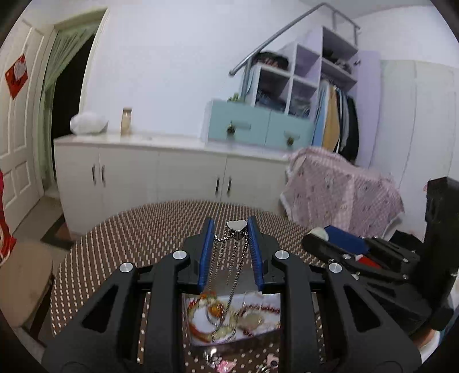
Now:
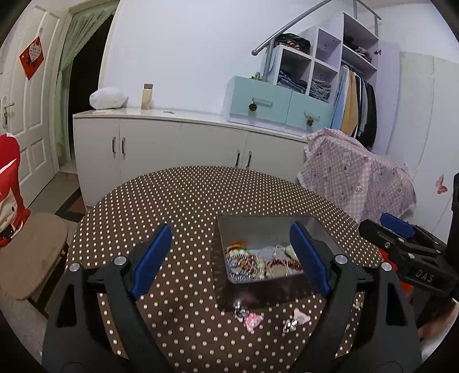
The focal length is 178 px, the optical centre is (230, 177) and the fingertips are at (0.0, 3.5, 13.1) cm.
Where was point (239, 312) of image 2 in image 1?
[211, 360]
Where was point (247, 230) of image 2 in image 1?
[214, 280]
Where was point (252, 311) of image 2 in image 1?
[224, 359]
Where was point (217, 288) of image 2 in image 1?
[190, 336]
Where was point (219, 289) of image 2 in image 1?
[191, 339]
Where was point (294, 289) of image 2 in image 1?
[269, 337]
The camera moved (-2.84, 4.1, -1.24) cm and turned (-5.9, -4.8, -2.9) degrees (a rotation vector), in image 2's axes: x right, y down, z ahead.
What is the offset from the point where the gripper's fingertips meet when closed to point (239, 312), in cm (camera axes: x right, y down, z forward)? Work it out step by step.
In image 1: (211, 360)
Lens distortion: too large to triangulate
Depth by eye ≈ 14.3 cm
Right of the camera ≈ 0.9 cm
Down from the camera ≈ 13.7 cm
Offset = (right, down, depth) − fingertips = (0.9, 13.7, 14.3) − (0.0, 3.5, 13.1) = (0.9, 10.2, 1.2) cm
If I closed now, would that point be between the fingertips? no
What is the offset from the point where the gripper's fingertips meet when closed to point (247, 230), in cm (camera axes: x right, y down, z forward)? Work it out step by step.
In image 1: (214, 280)
Lens distortion: too large to triangulate
Depth by eye ≈ 21.7 cm
Right of the camera = (x − centre x) × depth ÷ focal length = (247 − 230) × 21.7 ÷ 178 = 2.1 cm
Down from the camera = (y − centre y) × depth ÷ focal length = (230 − 177) × 21.7 ÷ 178 = 6.5 cm
Offset = (right, down, depth) − fingertips = (2.1, 6.5, 21.7) − (0.0, 3.5, 13.1) = (2.1, 3.0, 8.6) cm
If I closed now, would that point be between the fingertips? no
